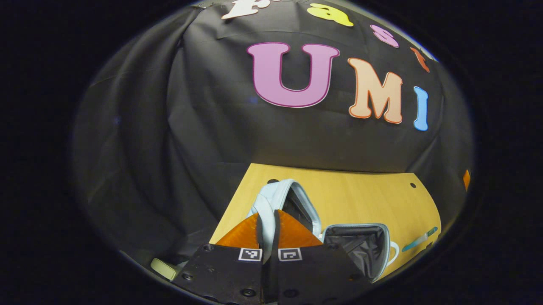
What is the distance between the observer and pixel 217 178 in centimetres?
75.3

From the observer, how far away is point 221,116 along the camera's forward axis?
1.821 feet

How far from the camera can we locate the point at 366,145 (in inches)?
21.06

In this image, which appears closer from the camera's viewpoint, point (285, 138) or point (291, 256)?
point (291, 256)

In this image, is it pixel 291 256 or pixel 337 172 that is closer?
pixel 291 256

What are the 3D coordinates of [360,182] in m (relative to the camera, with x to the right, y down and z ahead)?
(0.450, 0.154, 0.564)

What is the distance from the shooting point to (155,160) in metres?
0.45

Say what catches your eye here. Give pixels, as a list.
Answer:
- suitcase lid (292, 203)

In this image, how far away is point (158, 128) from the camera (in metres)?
0.44

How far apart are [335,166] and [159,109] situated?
90.4cm

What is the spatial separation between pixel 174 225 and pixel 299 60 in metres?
1.13

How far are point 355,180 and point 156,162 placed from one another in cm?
96.4

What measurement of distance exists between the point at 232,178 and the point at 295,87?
2.077 feet

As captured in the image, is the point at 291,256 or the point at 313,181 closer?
the point at 291,256

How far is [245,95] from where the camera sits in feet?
1.59

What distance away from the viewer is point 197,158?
0.66 m

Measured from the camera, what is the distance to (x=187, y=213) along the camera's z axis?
660 mm

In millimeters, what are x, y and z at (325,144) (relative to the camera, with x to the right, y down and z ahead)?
(241, -55, 571)
